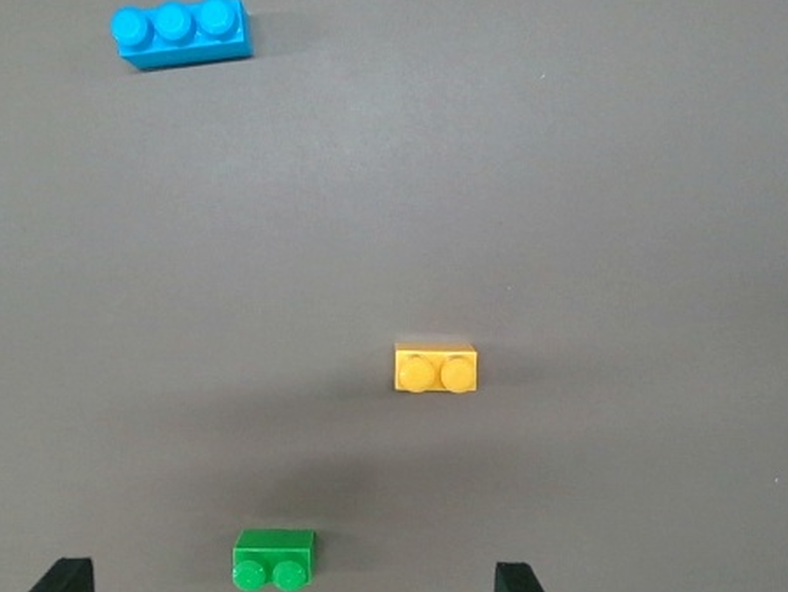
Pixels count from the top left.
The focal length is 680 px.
(1) Reading the image from its top edge downward, does the green brick seen at (274, 561) come before the yellow block seen at (438, 370)?
Solution: No
(2) If this photo were rotated 90 degrees clockwise, would the yellow block seen at (438, 370) be above or below the green brick seen at (274, 561)?
Solution: Below
(3) Which would be the incorrect pick if the instruction was 'take the one on the right in this view', the blue brick seen at (181, 32) or the yellow block seen at (438, 370)?
Solution: The blue brick
